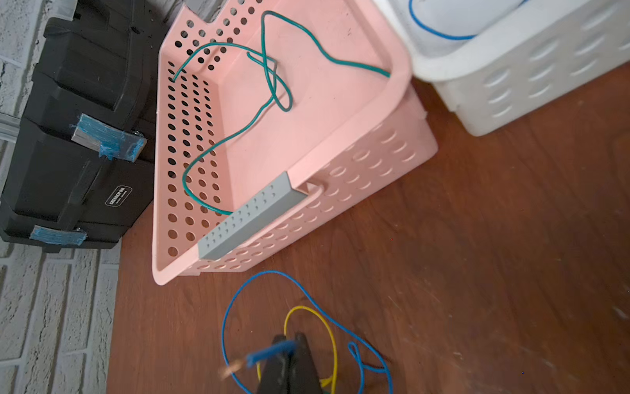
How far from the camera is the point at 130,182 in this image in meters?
0.38

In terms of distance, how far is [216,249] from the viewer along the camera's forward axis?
152mm

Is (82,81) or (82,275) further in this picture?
(82,275)

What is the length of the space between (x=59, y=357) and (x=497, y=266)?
0.65m

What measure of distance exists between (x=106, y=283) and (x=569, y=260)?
0.69m

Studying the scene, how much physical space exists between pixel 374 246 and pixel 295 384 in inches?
4.78

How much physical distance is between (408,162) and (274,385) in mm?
128

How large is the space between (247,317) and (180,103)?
0.23 meters

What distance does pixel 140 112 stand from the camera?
0.29 m

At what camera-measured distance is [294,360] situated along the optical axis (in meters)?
0.08

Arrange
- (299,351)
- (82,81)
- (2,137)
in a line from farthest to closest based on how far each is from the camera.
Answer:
(2,137)
(82,81)
(299,351)

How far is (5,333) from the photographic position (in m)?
0.38

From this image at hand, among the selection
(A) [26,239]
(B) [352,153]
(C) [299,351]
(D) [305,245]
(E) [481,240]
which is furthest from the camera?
(A) [26,239]

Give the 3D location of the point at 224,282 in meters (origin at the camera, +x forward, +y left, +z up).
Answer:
(0.265, 0.095, -0.082)

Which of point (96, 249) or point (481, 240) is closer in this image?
point (481, 240)

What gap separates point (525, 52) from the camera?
0.302 feet

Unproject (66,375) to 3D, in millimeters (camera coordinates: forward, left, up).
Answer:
(418, 434, -292)

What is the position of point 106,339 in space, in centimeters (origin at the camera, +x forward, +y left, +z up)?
(47.8, 40.9, -26.1)

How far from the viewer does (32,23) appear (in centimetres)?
37.3

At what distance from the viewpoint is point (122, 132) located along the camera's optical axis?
29.9 cm

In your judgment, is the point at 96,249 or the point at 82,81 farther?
the point at 96,249

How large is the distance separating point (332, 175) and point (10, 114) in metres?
0.74

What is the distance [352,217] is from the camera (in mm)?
193
